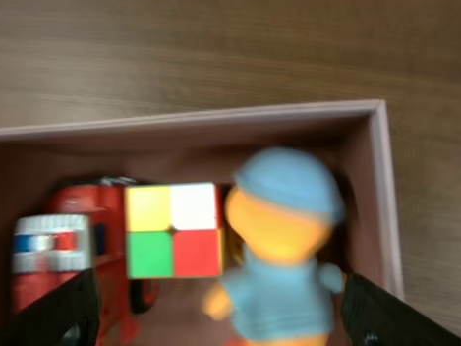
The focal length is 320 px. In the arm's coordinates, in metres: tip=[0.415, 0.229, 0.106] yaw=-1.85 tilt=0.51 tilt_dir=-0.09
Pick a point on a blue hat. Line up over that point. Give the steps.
Blue hat: pixel (283, 175)
Going straight down, the gripper lands at: (240, 248)
Gap right in the picture: about 0.020 m
Gap up in the picture: about 0.035 m
Picture right, in the arm's axes = (cos(yaw), sin(yaw)) = (cos(-1.85), sin(-1.85)) = (-0.276, -0.961)
Picture up, in the arm's axes = (-sin(yaw), cos(yaw)) = (0.961, -0.276)
Move = gap right * picture right + gap up * picture up = 0.020 * (-0.276, -0.961) + 0.035 * (0.961, -0.276) = (0.028, -0.029) m
New position = tip + move = (0.415, 0.229) + (0.028, -0.029) = (0.443, 0.200) m
Distance to move = sqrt(0.028^2 + (-0.029)^2) = 0.040 m
Lined up before the move (within 0.02 m)? 0.040 >= 0.02, so no
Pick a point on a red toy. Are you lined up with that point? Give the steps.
Red toy: pixel (69, 241)
Going straight down, the gripper lands at: (240, 248)
Gap right in the picture: about -0.084 m
Gap up in the picture: about 0.002 m
Picture right, in the arm's axes = (cos(yaw), sin(yaw)) = (cos(-1.85), sin(-1.85)) = (-0.276, -0.961)
Picture up, in the arm's axes = (-sin(yaw), cos(yaw)) = (0.961, -0.276)
Move = gap right * picture right + gap up * picture up = -0.084 * (-0.276, -0.961) + 0.002 * (0.961, -0.276) = (0.025, 0.080) m
New position = tip + move = (0.415, 0.229) + (0.025, 0.080) = (0.440, 0.309) m
Distance to move = sqrt(0.025^2 + 0.080^2) = 0.084 m
Lined up (within 0.02 m)? 0.084 >= 0.02, so no
